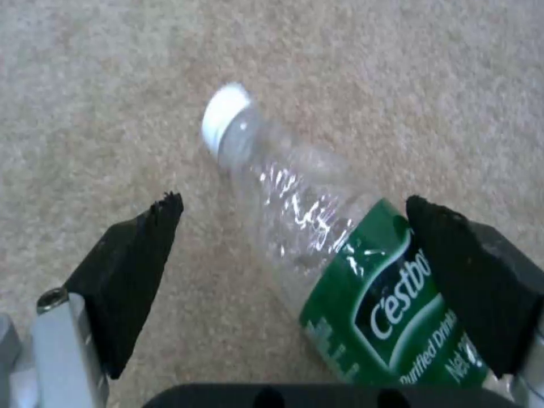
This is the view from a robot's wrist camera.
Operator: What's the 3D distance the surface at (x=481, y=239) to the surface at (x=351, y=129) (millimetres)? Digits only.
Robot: 125
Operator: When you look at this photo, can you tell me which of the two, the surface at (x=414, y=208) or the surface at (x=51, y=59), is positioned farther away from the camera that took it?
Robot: surface at (x=51, y=59)
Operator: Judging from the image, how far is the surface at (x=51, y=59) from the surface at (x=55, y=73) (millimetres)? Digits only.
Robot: 11
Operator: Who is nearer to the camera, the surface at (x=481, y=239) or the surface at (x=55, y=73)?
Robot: surface at (x=481, y=239)
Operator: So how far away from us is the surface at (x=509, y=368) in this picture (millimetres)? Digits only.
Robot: 75
